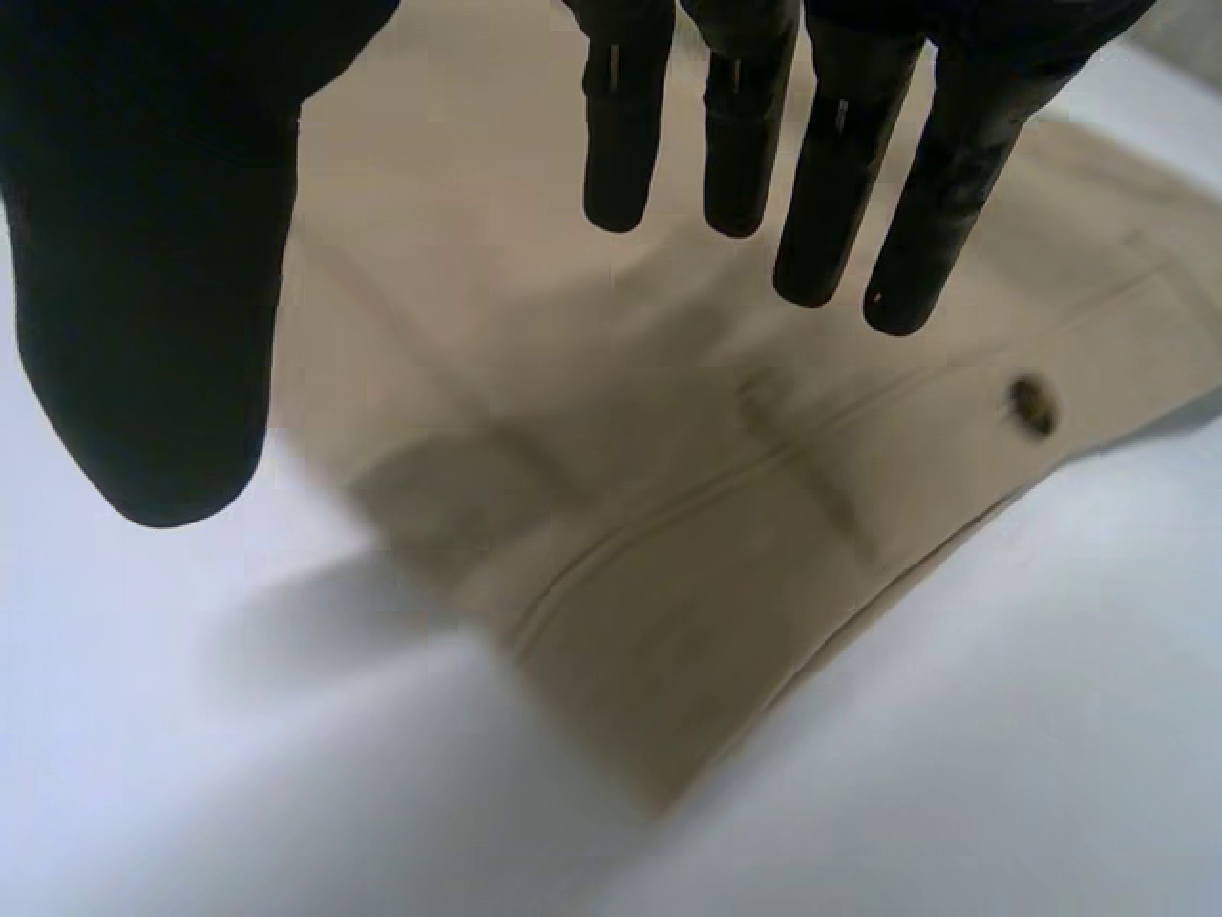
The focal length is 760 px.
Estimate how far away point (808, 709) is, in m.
0.161
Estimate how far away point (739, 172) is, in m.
0.153
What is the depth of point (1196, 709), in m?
0.181
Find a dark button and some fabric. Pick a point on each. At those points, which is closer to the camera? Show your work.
Dark button: pixel (1032, 404), depth ≈ 23.4 cm
Fabric: pixel (631, 438), depth ≈ 19.0 cm
Compare the depths: 19.0 < 23.4
Answer: fabric
